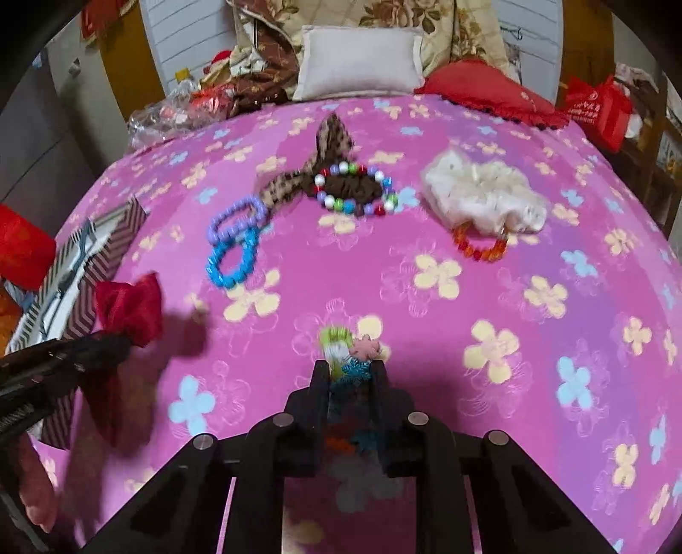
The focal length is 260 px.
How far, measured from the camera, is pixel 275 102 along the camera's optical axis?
2.152 ft

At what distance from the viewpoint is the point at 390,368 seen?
0.476 ft

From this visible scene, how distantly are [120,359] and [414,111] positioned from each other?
54.2 cm

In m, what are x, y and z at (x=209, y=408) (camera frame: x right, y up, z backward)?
(-0.084, -0.067, -0.140)

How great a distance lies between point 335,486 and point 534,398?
0.125 m

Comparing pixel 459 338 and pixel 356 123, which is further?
pixel 356 123

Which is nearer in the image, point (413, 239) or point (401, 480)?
point (401, 480)

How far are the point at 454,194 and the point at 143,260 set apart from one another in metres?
0.321

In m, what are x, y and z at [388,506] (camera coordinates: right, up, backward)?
(0.022, -0.104, -0.102)

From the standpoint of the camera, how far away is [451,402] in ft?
0.424

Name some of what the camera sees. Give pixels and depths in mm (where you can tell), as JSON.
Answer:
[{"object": "orange bead bracelet", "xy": [478, 247]}, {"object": "multicolour bead bracelet", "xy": [356, 190]}, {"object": "small colourful hair ornament", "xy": [344, 347], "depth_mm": 144}, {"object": "brown leopard scrunchie", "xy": [328, 141], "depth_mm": 243}, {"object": "blue bead bracelet", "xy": [230, 262]}, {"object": "white fluffy scrunchie", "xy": [482, 192], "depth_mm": 180}]

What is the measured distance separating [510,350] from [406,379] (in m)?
0.071

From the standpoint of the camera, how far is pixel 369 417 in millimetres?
126

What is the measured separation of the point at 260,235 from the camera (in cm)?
22.3

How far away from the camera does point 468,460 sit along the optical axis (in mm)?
63

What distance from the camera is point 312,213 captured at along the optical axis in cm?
23.1

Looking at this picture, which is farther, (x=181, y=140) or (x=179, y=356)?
(x=181, y=140)

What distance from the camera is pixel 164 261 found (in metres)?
0.224
